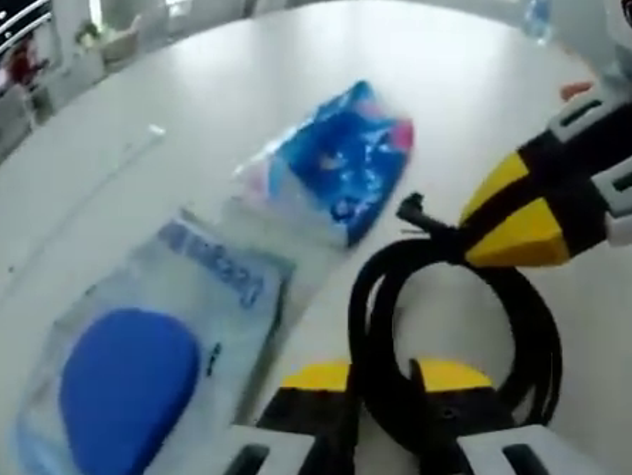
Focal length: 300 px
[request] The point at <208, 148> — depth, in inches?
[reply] 10.2 in
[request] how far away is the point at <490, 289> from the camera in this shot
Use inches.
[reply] 5.6 in
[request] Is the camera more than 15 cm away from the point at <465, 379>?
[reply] No
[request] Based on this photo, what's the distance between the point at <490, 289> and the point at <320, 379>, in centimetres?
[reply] 10.5 cm
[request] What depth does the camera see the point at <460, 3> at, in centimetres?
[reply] 138.5 cm
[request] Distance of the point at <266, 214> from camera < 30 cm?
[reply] Yes
